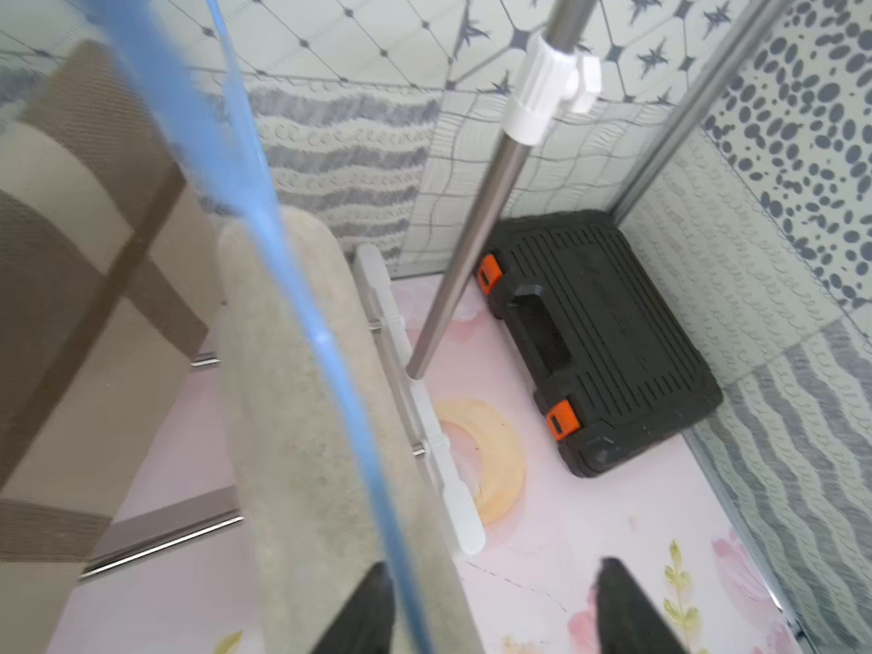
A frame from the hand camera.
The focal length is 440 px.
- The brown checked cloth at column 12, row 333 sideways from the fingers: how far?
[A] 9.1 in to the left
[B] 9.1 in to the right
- A
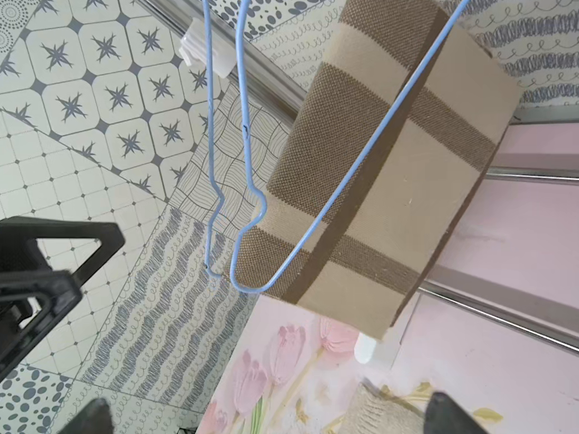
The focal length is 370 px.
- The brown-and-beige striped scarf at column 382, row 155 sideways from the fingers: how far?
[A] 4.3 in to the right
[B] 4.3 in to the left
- A
